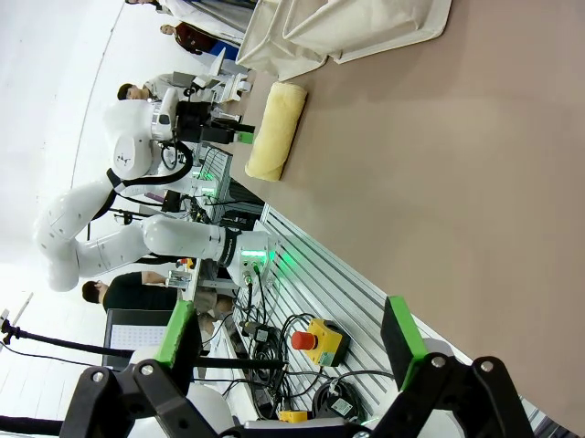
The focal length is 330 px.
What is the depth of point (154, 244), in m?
0.88
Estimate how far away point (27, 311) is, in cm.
332.8
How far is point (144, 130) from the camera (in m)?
0.63
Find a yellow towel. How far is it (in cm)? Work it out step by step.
Pixel: (285, 102)
Endpoints: (260, 178), (291, 84)
Apparent size = √((291 − 260)² + (178 − 84)²) = 99 px
Actual size ≈ 20.8 cm
Distance from the camera = focal length × actual size ÷ apparent size = 330 × 20.8 ÷ 99 = 69.3 cm
